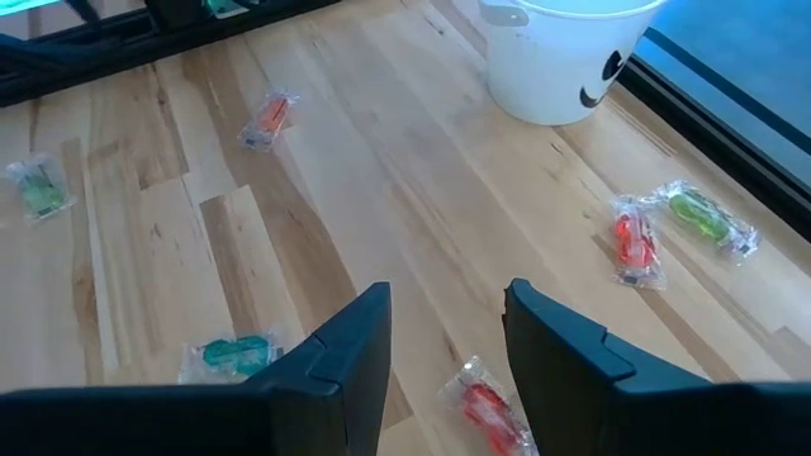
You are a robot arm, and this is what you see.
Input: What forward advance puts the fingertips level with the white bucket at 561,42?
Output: Around 22.7 cm.
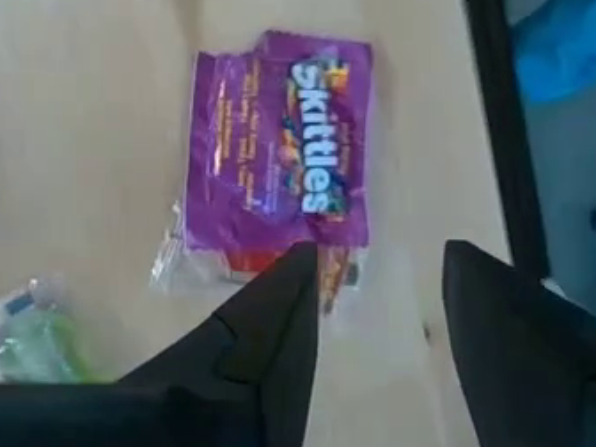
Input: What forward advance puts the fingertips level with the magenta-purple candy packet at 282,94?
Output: Around 12.3 cm.
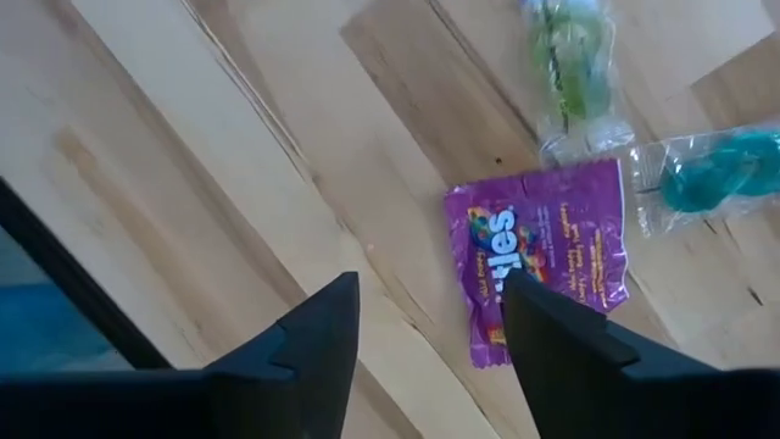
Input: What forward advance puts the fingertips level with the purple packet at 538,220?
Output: Around 6.5 cm.
